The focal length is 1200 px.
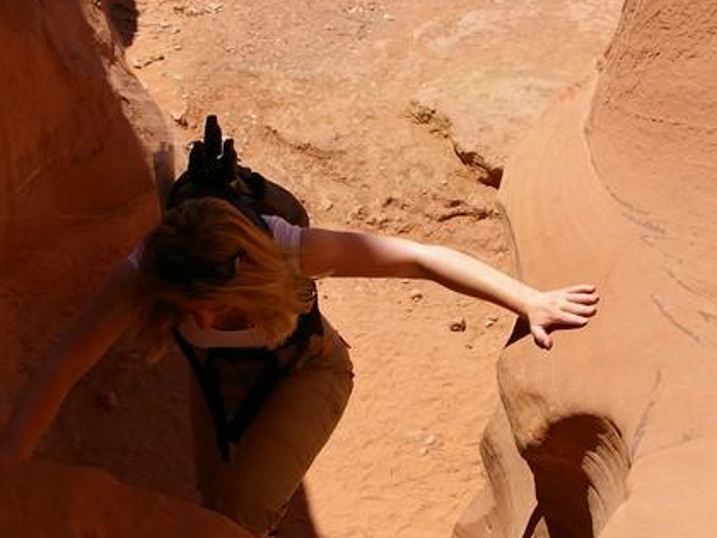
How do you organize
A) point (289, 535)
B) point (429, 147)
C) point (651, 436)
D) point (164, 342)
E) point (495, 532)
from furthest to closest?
1. point (429, 147)
2. point (289, 535)
3. point (495, 532)
4. point (164, 342)
5. point (651, 436)

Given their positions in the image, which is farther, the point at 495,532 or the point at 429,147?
the point at 429,147

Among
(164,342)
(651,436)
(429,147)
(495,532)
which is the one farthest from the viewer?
(429,147)

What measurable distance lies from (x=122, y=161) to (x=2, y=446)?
2669 mm

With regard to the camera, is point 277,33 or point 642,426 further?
point 277,33

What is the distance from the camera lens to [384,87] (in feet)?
22.3

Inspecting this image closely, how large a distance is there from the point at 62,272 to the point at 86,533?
3044 millimetres

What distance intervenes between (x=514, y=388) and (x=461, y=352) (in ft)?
9.41

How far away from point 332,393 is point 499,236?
3.01 metres

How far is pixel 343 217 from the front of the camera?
620cm

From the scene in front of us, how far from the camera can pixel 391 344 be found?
5.80 metres

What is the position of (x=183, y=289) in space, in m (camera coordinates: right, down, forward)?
(-0.37, 0.04, 2.56)

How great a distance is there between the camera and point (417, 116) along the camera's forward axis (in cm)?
649

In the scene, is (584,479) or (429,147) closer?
(584,479)

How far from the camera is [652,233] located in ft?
8.94

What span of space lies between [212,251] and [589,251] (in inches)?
36.4

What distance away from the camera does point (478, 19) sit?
23.4 feet

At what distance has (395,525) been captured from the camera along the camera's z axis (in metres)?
4.98

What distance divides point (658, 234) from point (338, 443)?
289 cm

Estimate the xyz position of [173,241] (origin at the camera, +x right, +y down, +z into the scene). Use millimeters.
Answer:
(-390, -58, 2525)

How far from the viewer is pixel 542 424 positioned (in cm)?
277

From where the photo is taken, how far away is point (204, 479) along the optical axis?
10.8 feet

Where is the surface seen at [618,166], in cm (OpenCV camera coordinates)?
(65, -26, 299)
